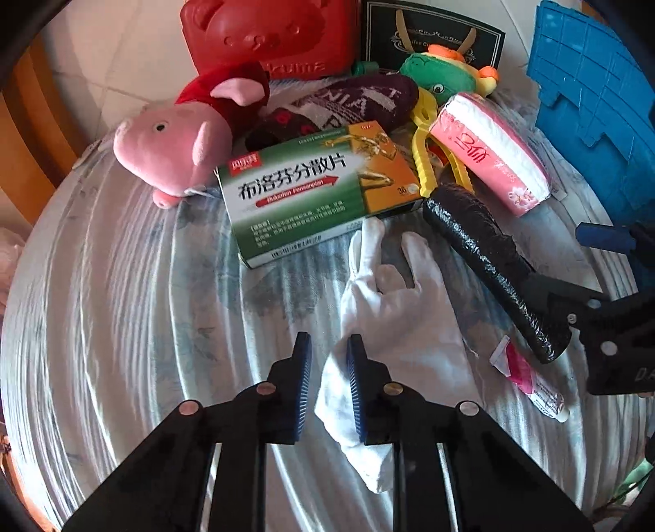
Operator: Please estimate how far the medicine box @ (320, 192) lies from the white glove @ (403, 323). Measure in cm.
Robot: 10 centimeters
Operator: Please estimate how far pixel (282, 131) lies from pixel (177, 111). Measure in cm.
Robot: 10 centimeters
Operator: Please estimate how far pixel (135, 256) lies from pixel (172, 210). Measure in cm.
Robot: 6 centimeters
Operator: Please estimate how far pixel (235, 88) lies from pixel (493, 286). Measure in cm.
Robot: 26 centimeters
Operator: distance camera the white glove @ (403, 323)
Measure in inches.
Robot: 5 inches
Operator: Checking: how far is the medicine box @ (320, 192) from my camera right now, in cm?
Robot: 16 centimeters
